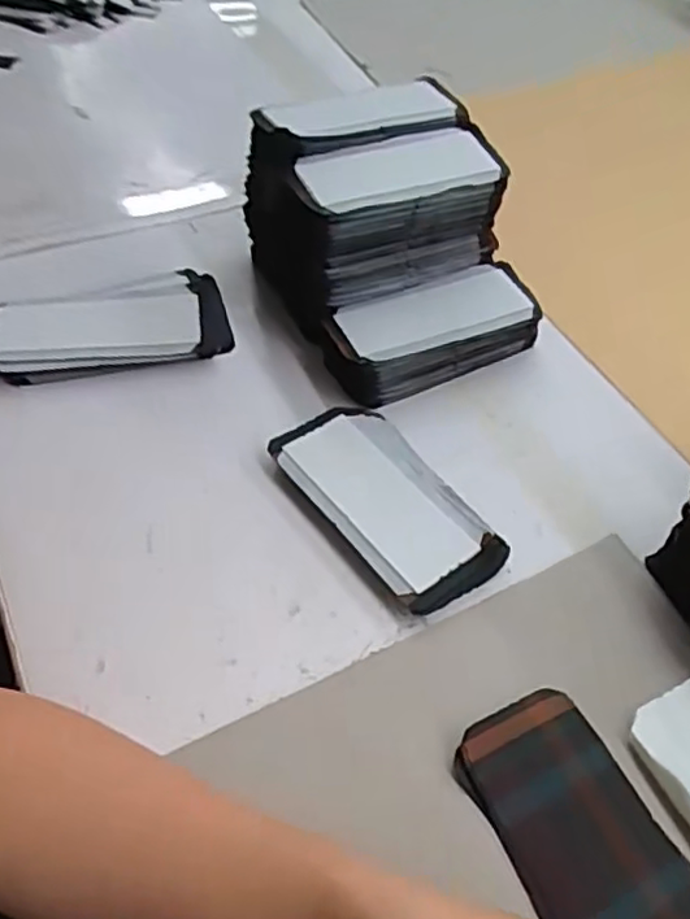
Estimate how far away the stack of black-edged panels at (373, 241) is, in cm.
61.4
